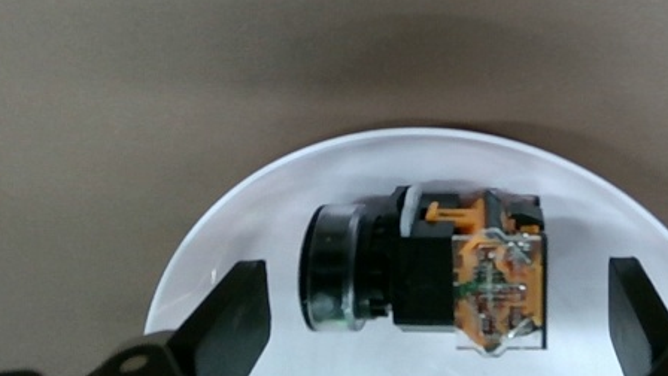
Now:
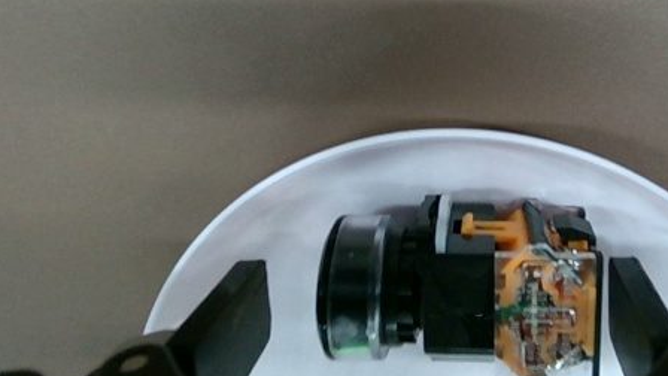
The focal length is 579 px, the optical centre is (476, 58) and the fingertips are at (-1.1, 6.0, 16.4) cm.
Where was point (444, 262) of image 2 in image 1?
[409, 245]
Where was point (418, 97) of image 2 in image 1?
[392, 99]
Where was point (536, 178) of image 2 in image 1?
[498, 171]
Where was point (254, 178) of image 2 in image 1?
[244, 172]
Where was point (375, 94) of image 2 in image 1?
[353, 96]
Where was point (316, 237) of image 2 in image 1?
[299, 225]
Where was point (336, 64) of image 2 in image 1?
[317, 69]
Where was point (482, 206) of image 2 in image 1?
[448, 196]
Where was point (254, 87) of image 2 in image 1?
[244, 86]
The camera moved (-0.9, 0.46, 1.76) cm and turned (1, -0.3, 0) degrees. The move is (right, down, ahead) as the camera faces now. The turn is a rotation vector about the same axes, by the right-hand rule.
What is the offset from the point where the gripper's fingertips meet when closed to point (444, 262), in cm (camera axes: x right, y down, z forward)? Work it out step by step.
Same point in image 1: (409, 245)
Lens distortion: small
Without the rotation = (409, 245) rotated by (-1, 0.3, 0) degrees = (412, 256)
Shift in x = 412 - 444 = -32 px
Pixels from centre = 412 - 476 = -64 px
Depth = (focal length * move right - pixels from centre * move ahead) / shift = (579 * (-0.9) - (-64) * 1.76) / (-32) = (-521.1 - (-112.64)) / (-32) = -408.46 / (-32) = 12.8 cm
Right of the camera = (x - centre x) * depth / focal length = (444 - 476) * 12.8 / 579 = -0.7 cm
Down from the camera = (y - centre y) * depth / focal length = (262 - 58) * 12.8 / 579 = 4.5 cm
From the fingertips = (right, down, depth) - fingertips = (-0.7, 4.5, 12.8) - (-1.1, 6.0, 16.4) = (0.4, -1.5, -3.6) cm
If I closed now, would that point be between the fingertips? no
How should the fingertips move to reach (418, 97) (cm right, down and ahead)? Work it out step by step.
Same point in image 1: (392, 99)
Lens distortion: small
Without the rotation = (392, 99) rotated by (-1, 0.3, 0) degrees = (395, 109)
Shift in x = 395 - 418 = -23 px
Pixels from centre = 395 - 476 = -81 px
Depth = (focal length * move right - pixels from centre * move ahead) / shift = (579 * (-0.9) - (-81) * 1.76) / (-23) = (-521.1 - (-142.56)) / (-23) = -378.54 / (-23) = 16.5 cm
Right of the camera = (x - centre x) * depth / focal length = (418 - 476) * 16.5 / 579 = -1.7 cm
Down from the camera = (y - centre y) * depth / focal length = (97 - 58) * 16.5 / 579 = 1.1 cm
From the fingertips = (right, down, depth) - fingertips = (-1.7, 1.1, 16.5) - (-1.1, 6.0, 16.4) = (-0.6, -4.9, 0.1) cm
If I closed now, would that point be between the fingertips? no
